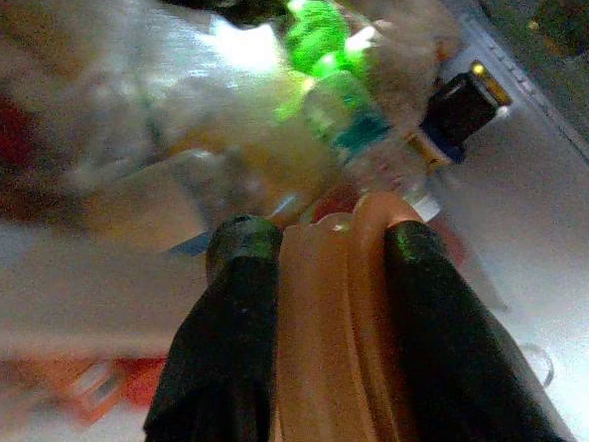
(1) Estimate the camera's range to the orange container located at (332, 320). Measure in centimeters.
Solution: Looks like 7.6 cm.
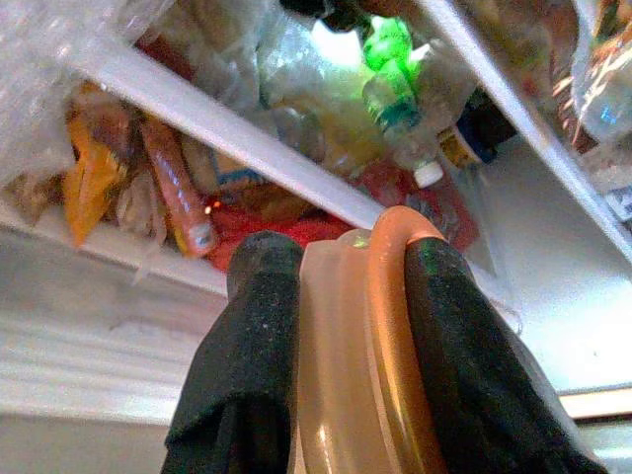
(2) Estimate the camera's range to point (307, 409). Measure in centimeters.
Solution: Looks like 7.1 cm.
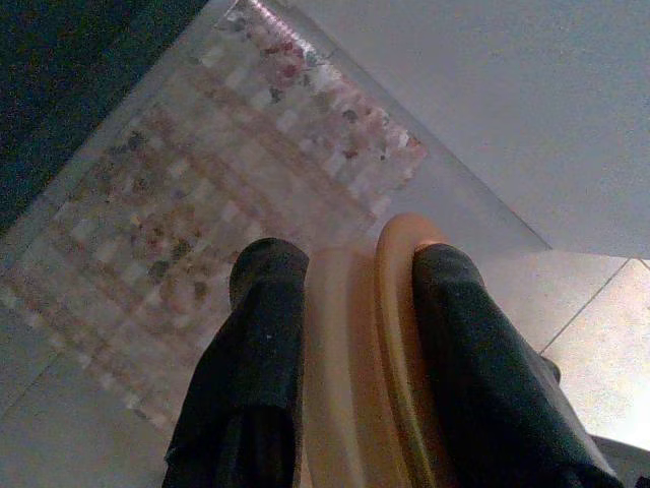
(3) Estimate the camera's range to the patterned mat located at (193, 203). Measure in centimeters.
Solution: Looks like 64.2 cm.
